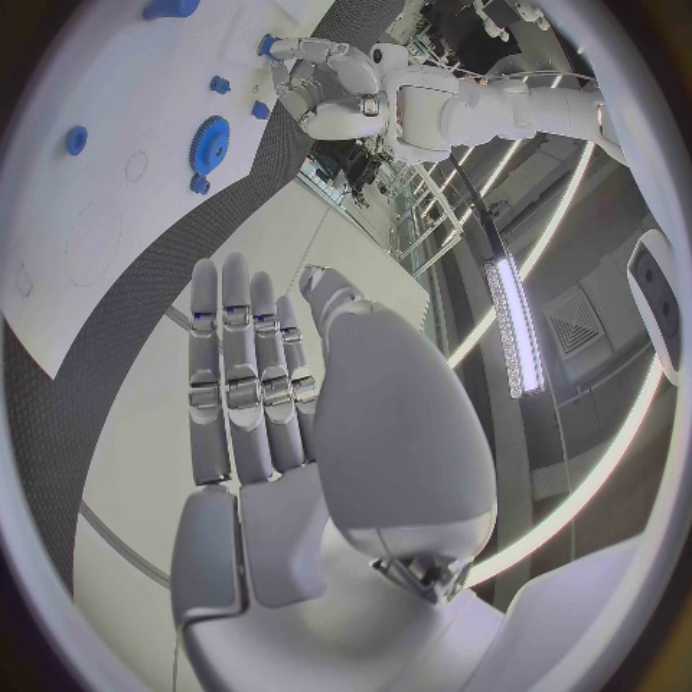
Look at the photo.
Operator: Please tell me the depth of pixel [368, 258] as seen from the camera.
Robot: 1.358 meters
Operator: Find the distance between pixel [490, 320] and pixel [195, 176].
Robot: 1.752 meters
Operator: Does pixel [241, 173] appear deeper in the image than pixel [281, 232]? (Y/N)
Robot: N
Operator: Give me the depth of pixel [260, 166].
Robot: 0.313 meters
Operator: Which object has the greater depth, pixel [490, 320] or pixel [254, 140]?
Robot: pixel [490, 320]
